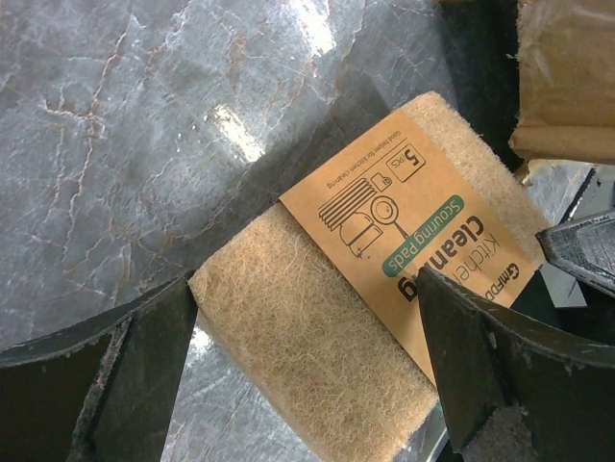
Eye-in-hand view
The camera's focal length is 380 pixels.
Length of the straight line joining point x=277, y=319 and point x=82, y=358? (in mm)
77
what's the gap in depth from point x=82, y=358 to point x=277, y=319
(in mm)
70
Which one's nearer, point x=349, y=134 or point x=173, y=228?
point x=173, y=228
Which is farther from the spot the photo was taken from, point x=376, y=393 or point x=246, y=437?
point x=246, y=437
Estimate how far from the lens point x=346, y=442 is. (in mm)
143
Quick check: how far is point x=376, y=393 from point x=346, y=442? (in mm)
21
